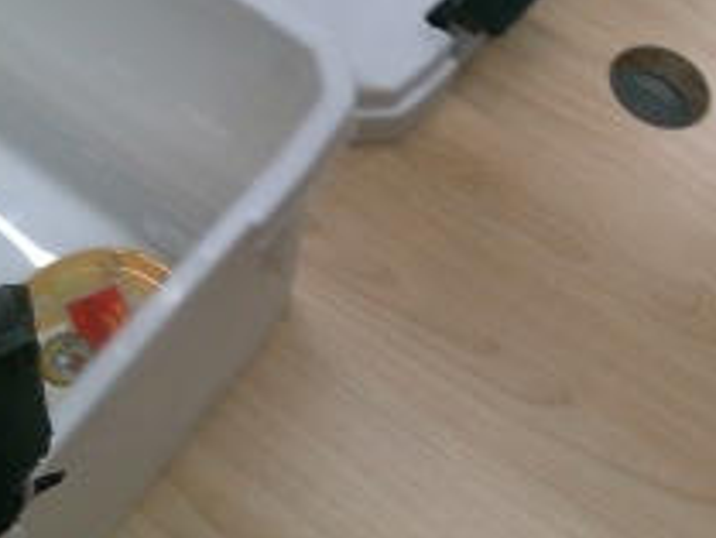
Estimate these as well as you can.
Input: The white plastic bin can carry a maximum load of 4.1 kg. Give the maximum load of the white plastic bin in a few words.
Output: 4.1 kg
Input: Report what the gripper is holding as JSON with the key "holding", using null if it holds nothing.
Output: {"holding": null}
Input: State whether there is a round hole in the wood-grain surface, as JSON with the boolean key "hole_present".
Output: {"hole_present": true}
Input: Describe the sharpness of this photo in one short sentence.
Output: The photo is soft and somewhat blurry.
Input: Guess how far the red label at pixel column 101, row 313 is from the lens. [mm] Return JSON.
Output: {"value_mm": 247}
